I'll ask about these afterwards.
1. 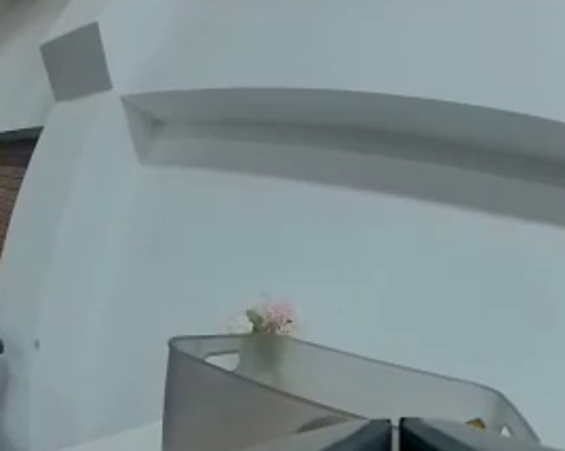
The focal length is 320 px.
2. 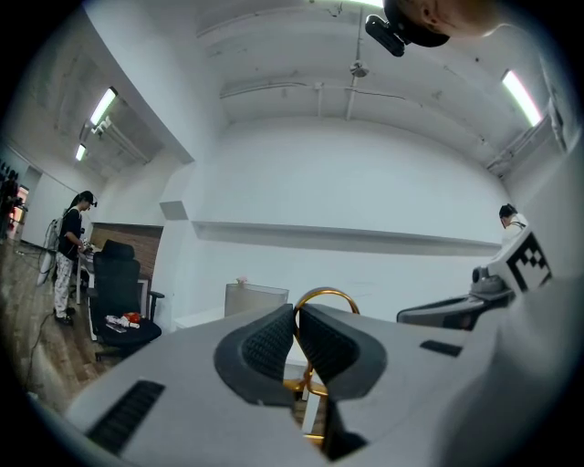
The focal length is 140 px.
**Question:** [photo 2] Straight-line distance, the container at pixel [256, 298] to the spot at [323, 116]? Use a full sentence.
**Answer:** Going straight from the container at pixel [256, 298] to the spot at [323, 116] covers 2.195 m.

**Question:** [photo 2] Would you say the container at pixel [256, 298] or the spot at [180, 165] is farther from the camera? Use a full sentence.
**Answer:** Of the container at pixel [256, 298] and the spot at [180, 165], the one sitting further away is the spot at [180, 165].

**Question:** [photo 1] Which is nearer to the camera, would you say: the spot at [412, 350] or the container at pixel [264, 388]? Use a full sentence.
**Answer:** Between the container at pixel [264, 388] and the spot at [412, 350], the nearer to the camera turns out to be the container at pixel [264, 388].

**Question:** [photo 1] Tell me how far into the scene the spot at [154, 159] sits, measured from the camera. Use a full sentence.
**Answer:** The estimated depth of the spot at [154, 159] from the camera is 1.044 m.

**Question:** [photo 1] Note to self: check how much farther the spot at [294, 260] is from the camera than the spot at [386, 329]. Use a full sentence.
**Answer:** The extra depth of the spot at [294, 260] over the spot at [386, 329] is 0.132 m.

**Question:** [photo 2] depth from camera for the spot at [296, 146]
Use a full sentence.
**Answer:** The range from the camera to the spot at [296, 146] is 1.354 m.

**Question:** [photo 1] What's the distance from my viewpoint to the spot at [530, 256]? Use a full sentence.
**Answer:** The range from the camera to the spot at [530, 256] is 0.512 m.

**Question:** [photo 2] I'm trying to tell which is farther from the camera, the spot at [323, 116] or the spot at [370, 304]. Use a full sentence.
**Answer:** Out of the spot at [323, 116] and the spot at [370, 304], the one further from the camera is the spot at [323, 116].

